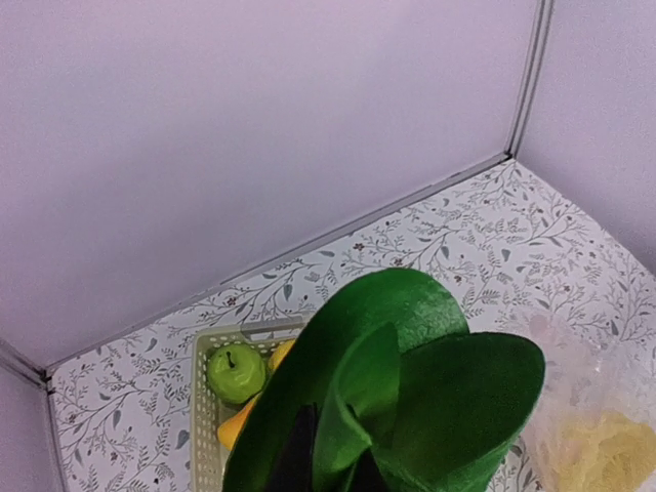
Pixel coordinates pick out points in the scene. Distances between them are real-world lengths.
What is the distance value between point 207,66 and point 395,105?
313mm

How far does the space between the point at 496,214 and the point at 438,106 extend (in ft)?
0.811

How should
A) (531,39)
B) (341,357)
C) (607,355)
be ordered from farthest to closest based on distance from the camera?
1. (531,39)
2. (607,355)
3. (341,357)

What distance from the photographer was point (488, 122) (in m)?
0.702

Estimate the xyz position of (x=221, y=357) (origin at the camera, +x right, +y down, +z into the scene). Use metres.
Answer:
(-0.130, 0.146, 0.412)

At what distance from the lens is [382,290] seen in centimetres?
11.5

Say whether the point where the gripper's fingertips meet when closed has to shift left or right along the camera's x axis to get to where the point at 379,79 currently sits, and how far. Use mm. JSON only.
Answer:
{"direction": "right", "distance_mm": 84}

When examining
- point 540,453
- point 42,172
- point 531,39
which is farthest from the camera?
point 531,39

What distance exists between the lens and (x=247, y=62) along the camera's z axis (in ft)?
1.243

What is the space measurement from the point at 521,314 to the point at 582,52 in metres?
0.567

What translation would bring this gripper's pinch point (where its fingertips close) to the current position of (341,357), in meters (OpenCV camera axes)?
(0.005, -0.016, 0.011)

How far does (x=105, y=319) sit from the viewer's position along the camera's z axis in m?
0.496

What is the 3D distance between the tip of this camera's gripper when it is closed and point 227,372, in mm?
347

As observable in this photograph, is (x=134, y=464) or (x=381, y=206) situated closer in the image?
(x=134, y=464)

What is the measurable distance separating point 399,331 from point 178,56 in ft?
1.223

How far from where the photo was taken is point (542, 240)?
596 millimetres

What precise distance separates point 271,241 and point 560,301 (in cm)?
51.5

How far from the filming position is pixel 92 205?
1.249 ft

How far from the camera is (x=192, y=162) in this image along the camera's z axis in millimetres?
426

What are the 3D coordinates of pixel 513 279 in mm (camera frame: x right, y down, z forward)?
(326, 66, 544)

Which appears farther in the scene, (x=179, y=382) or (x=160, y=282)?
(x=160, y=282)

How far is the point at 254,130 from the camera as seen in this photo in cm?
44.5

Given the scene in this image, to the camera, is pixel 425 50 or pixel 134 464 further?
pixel 425 50

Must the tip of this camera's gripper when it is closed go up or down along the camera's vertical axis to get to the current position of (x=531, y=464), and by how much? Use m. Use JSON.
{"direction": "down", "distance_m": 0.244}

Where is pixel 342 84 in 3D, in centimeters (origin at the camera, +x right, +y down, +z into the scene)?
(2.6, -22.5, 46.7)

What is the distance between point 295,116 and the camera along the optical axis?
0.464 meters

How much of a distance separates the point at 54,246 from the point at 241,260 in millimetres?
305
